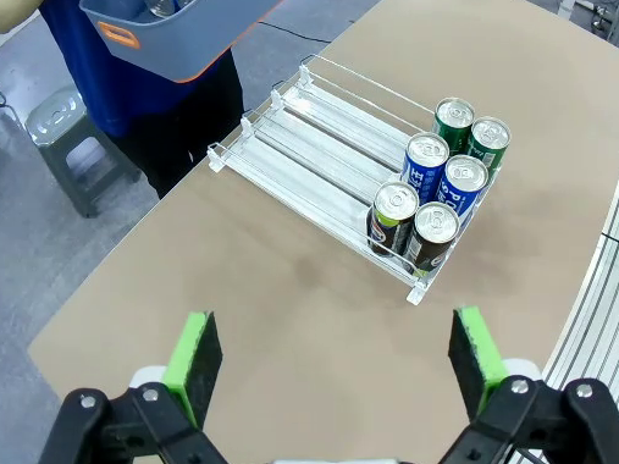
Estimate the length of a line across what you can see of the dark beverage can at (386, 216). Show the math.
Physical span ≈ 5.2 cm
Opposite edges: (369, 211), (412, 225)
Span in the image = √((412 − 369)² + (225 − 211)²) = 45 px
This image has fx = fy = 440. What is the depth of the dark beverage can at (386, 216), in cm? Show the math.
Depth = focal length × physical span ÷ span in the image = 440 × 5.2 ÷ 45 = 50.8 cm
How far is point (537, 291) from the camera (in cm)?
55.7
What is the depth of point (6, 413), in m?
1.169
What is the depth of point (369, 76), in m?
0.772
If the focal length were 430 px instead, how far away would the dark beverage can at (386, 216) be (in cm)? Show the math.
Depth = focal length × physical span ÷ span in the image = 430 × 5.2 ÷ 45 = 49.7 cm
